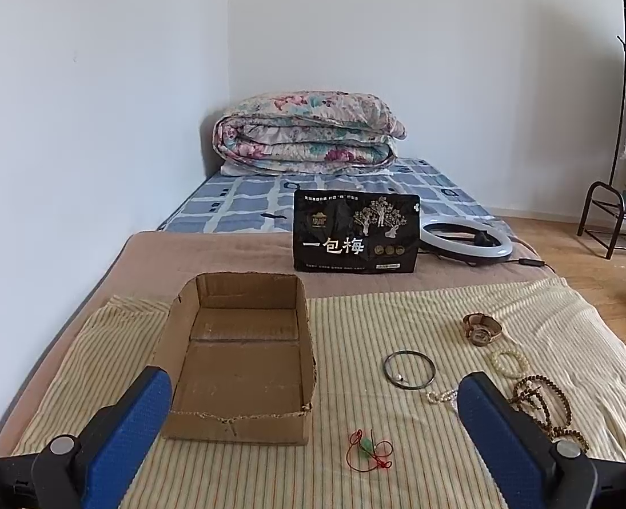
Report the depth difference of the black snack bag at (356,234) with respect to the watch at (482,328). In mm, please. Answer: 177 mm
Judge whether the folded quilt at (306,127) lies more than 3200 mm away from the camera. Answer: no
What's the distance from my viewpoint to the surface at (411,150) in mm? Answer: 1822 mm
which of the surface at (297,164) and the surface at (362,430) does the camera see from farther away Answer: the surface at (297,164)
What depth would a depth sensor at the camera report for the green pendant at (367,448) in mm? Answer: 329 mm
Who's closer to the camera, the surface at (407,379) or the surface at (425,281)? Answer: the surface at (407,379)
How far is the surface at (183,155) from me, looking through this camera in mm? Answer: 1104 mm
